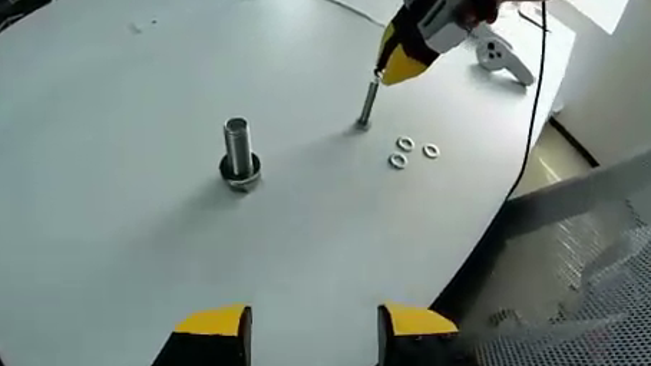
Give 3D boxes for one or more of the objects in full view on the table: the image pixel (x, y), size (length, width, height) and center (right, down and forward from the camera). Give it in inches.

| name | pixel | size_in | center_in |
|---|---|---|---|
| large metal bolt | [240, 167] | [1.4, 0.9, 2.6] | [-2.8, -0.7, 9.5] |

